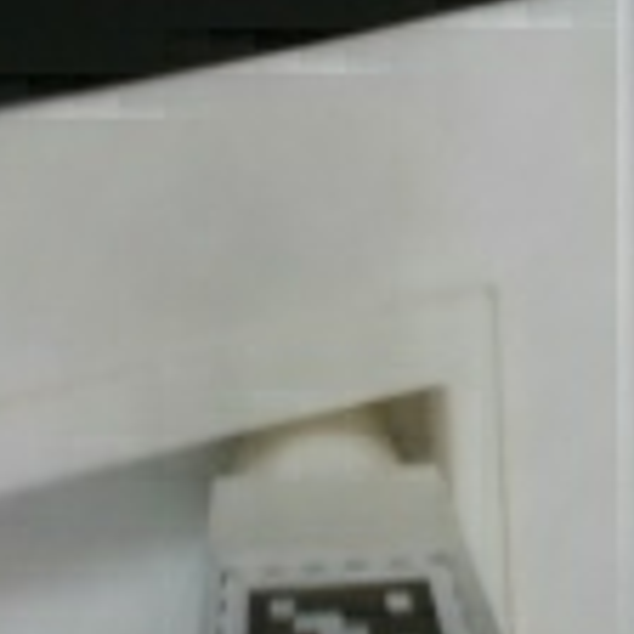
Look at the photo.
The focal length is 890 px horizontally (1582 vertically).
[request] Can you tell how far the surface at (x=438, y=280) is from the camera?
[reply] 12.0 centimetres
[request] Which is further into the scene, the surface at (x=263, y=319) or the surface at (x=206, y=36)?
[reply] the surface at (x=206, y=36)
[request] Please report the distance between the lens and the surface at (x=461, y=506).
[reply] 12.3 centimetres
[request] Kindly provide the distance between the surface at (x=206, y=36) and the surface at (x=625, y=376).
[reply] 7.0 centimetres
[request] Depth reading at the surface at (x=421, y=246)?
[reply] 12.0 centimetres
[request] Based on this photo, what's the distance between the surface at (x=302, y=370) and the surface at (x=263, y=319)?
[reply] 0.7 centimetres
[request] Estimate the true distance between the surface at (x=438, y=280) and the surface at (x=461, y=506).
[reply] 1.8 centimetres
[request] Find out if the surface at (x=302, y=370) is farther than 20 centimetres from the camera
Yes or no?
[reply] no
